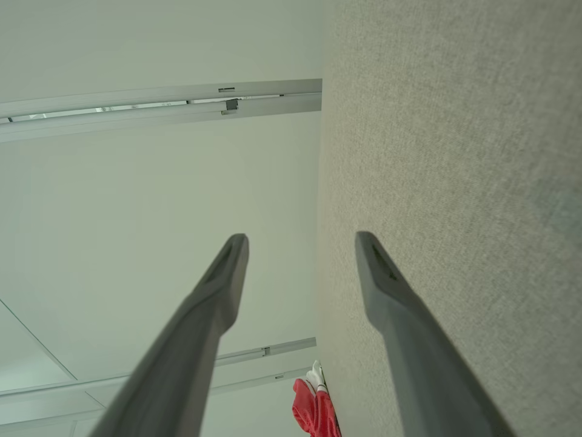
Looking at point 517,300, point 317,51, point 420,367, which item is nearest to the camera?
point 420,367

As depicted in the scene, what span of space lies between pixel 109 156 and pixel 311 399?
700 millimetres

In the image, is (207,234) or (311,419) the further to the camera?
(207,234)

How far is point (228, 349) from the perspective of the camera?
124.8 cm

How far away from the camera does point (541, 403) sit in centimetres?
12.6

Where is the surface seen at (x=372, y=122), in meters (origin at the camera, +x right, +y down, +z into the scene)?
(0.067, -0.078, 0.244)

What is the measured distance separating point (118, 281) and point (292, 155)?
0.668m

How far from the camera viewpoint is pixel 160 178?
2.468ft

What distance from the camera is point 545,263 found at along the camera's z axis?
0.378 feet

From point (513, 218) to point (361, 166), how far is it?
16.3 cm

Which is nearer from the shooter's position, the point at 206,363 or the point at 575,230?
the point at 206,363

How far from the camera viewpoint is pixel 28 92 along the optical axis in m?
0.598

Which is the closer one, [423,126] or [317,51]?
[423,126]

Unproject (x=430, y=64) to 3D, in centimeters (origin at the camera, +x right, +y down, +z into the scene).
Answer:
(7.7, -8.4, 16.3)

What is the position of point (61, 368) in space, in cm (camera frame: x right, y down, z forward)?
(-86.0, 56.1, 109.2)

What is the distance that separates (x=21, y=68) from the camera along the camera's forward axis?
0.572 m

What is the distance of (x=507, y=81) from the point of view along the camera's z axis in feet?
0.390

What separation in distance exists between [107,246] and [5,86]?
44.1 centimetres

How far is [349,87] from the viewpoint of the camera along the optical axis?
0.288 meters

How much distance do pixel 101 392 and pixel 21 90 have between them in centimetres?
114.5

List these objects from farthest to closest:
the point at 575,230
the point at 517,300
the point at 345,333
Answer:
1. the point at 345,333
2. the point at 517,300
3. the point at 575,230

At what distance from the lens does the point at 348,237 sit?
33.1 cm

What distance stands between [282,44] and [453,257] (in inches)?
24.17
